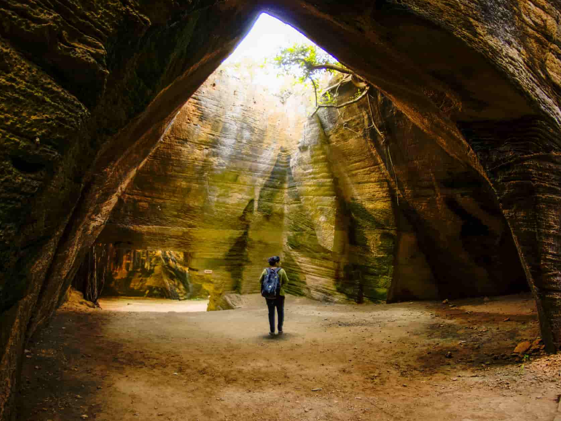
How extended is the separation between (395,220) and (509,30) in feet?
20.1

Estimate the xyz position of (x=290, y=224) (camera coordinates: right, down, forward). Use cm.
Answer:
(35, 50, 1300)

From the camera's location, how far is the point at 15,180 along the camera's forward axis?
153 cm

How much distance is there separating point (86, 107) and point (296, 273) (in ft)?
37.1

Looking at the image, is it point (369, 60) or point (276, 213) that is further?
point (276, 213)

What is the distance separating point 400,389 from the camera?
4280 millimetres

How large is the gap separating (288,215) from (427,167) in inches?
219

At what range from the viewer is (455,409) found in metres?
3.55

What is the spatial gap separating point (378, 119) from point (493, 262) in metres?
4.28

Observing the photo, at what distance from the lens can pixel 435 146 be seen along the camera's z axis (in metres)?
8.30

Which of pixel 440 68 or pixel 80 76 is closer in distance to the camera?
pixel 80 76

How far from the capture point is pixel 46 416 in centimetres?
306

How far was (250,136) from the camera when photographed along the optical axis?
12566 millimetres

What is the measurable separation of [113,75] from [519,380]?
4.82 metres

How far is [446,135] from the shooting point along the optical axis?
5.80 m

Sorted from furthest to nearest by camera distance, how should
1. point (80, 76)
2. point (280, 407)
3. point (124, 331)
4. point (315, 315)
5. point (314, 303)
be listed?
point (314, 303) > point (315, 315) > point (124, 331) > point (280, 407) > point (80, 76)

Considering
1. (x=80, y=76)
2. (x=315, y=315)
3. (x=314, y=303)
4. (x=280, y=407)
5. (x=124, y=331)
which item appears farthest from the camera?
(x=314, y=303)

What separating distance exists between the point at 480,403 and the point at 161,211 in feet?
31.3

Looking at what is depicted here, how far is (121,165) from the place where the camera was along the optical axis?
541 cm

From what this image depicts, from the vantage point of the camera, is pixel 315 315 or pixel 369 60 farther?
pixel 315 315

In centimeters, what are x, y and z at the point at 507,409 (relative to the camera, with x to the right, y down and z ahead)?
(201, 176, 335)

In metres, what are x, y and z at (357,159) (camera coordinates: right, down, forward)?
(2.10, -1.41, 10.38)

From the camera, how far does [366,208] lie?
1053 centimetres
